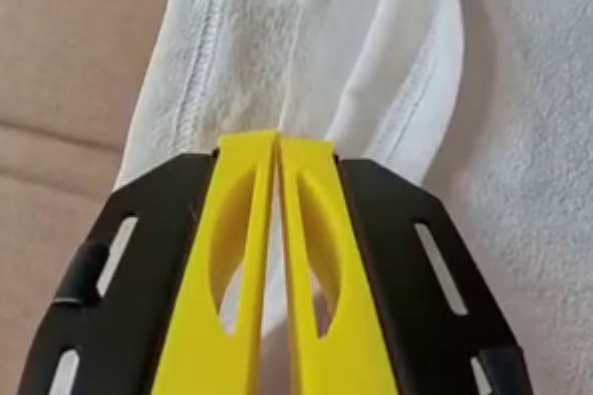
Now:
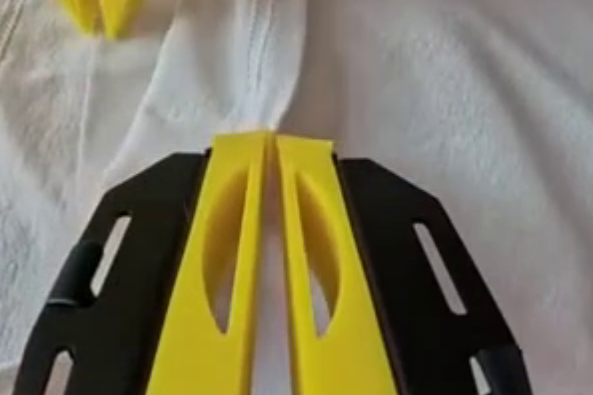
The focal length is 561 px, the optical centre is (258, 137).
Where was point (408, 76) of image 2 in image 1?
out of view
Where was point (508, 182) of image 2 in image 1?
out of view
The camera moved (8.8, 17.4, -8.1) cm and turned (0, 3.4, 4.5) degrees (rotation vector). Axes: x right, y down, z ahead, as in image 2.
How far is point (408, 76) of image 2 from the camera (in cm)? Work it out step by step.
Same point in image 1: out of view, so can't triangulate
Estimated depth: about 31.2 cm
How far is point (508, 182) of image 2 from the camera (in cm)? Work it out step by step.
Same point in image 1: out of view, so can't triangulate
Estimated depth: about 29.3 cm
